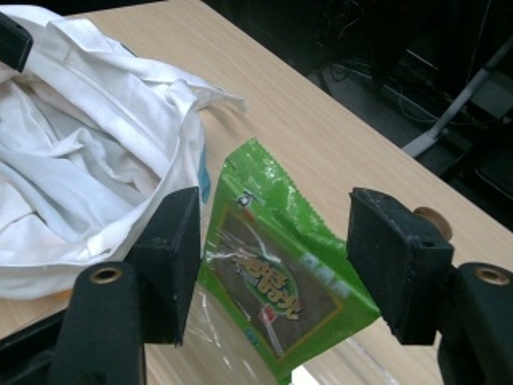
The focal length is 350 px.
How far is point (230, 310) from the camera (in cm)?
26.8
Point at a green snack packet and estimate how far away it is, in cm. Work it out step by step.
Position in the image: (279, 276)
Edge pixels: (216, 190), (334, 342)
Apparent size = sqrt((334 - 216)^2 + (342 - 190)^2) = 192 px
Real size: about 10.6 cm
Distance = focal length * real size / apparent size = 350 * 10.6 / 192 = 19.3 cm
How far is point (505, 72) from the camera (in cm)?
124.4
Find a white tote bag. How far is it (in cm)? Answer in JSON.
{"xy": [45, 166], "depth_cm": 30.0}
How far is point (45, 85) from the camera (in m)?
0.365
